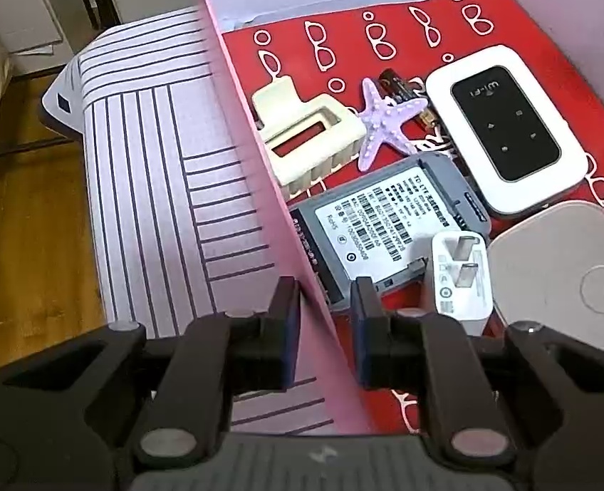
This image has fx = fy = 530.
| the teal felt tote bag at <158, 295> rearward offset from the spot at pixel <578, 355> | Not in this picture |
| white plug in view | Yes |
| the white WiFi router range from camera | 26.5 cm |
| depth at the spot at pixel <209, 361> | 8.5 cm |
